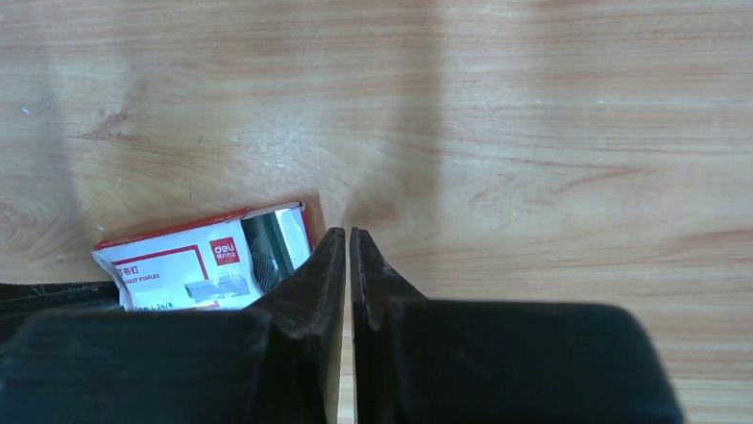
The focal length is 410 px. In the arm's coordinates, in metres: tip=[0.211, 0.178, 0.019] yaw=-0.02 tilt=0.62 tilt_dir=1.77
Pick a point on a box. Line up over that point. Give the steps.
Box: pixel (185, 264)
Going straight down, the gripper lands at: (335, 232)
Error right in the picture ≈ -0.056 m
Error up in the picture ≈ -0.012 m
Picture right, in the arm's axes = (cos(yaw), sin(yaw)) = (cos(-0.02), sin(-0.02)) = (1.000, -0.020)
Picture up, in the arm's axes = (-sin(yaw), cos(yaw)) = (0.020, 1.000)
Move = error right * picture right + error up * picture up = -0.056 * (1.000, -0.020) + (-0.012) * (0.020, 1.000) = (-0.056, -0.011) m
Goal = tip + move = (0.211, 0.178) + (-0.056, -0.011) = (0.155, 0.167) m
Length of the move = sqrt((-0.056)^2 + (-0.011)^2) = 0.057 m
Lined up before moving (within 0.02 m)? 0.057 >= 0.02, so no
